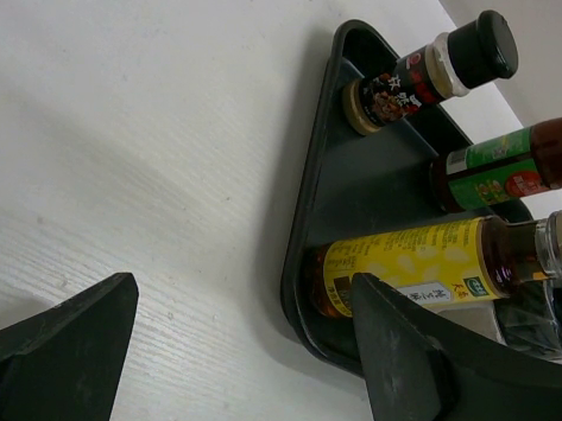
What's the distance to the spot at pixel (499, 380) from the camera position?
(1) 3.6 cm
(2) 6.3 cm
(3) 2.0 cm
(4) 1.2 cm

(2) 6.3 cm

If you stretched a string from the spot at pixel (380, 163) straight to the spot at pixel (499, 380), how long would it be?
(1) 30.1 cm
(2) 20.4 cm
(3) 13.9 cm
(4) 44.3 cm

(1) 30.1 cm

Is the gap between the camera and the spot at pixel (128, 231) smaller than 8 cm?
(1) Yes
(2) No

(2) No

